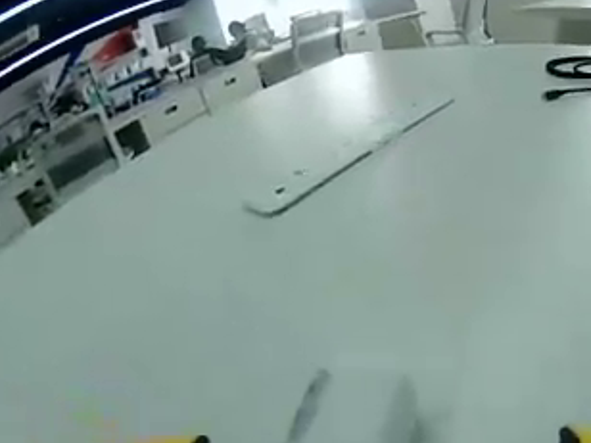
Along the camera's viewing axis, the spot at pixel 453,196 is 278mm out.
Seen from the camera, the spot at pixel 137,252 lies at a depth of 392mm.
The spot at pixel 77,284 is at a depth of 386mm.
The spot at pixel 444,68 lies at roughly 662mm from the camera.
